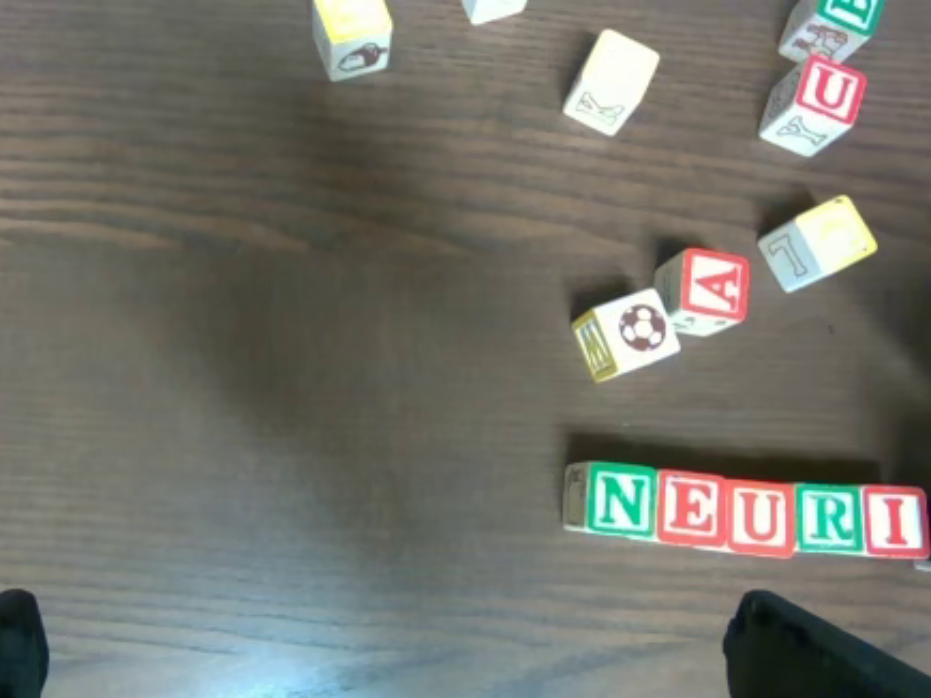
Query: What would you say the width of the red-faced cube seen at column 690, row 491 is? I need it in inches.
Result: Somewhere near 1.1 in.
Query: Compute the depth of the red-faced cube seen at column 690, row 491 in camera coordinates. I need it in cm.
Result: Roughly 29.0 cm.
